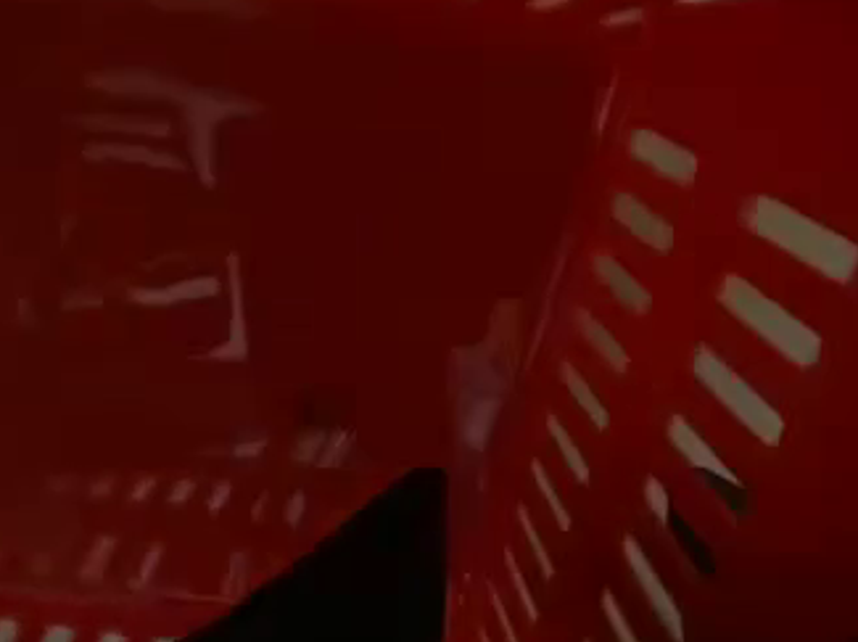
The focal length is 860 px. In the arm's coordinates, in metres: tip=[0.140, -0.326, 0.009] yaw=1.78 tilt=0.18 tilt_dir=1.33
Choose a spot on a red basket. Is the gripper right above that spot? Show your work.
Red basket: pixel (128, 154)
Spot straight below the gripper: (515, 387)
Offset right in the picture ~ -0.056 m
Offset up in the picture ~ 0.039 m
Picture right, in the arm's axes = (cos(yaw), sin(yaw)) = (cos(1.78), sin(1.78)) = (-0.208, 0.978)
Picture up, in the arm's axes = (-sin(yaw), cos(yaw)) = (-0.978, -0.208)
Move = offset right * picture right + offset up * picture up = -0.056 * (-0.208, 0.978) + 0.039 * (-0.978, -0.208) = (-0.026, -0.063) m
New position = tip + move = (0.140, -0.326) + (-0.026, -0.063) = (0.114, -0.389) m
Length of the move = sqrt((-0.026)**2 + (-0.063)**2) = 0.068 m
Lined up (within 0.02 m)? 0.068 >= 0.02, so no
